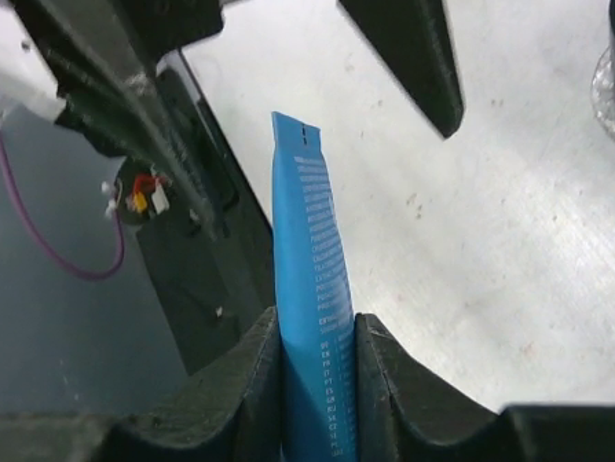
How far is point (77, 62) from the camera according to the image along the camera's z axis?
164 mm

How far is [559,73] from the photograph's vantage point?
1.344 feet

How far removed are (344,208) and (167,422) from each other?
1.309ft

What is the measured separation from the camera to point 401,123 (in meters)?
0.464

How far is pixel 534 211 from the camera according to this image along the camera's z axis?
0.389 meters

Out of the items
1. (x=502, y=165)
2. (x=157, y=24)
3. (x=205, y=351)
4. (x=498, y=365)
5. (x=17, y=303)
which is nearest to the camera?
(x=157, y=24)

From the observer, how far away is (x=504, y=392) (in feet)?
1.193

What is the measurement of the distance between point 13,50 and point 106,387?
315 mm

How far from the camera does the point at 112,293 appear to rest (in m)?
0.568

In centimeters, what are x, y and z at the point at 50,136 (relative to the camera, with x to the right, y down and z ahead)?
(-32.2, -11.8, 69.5)

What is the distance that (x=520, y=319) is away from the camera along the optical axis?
37.2cm

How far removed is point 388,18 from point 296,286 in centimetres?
9.7

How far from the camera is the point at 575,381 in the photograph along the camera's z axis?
1.131 ft

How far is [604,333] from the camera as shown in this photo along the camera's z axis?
345 millimetres

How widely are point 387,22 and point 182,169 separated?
0.083 m

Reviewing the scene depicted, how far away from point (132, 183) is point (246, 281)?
7.40 inches

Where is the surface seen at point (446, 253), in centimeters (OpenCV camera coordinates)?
(10.7, 1.8, 41.2)

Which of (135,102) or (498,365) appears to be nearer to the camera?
(135,102)

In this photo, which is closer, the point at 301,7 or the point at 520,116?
the point at 520,116

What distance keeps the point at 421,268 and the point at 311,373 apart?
306 millimetres

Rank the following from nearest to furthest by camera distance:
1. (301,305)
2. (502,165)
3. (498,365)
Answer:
(301,305), (498,365), (502,165)

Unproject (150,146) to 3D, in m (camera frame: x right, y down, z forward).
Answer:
(-0.045, -0.024, 0.160)

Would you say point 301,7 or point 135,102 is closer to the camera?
point 135,102
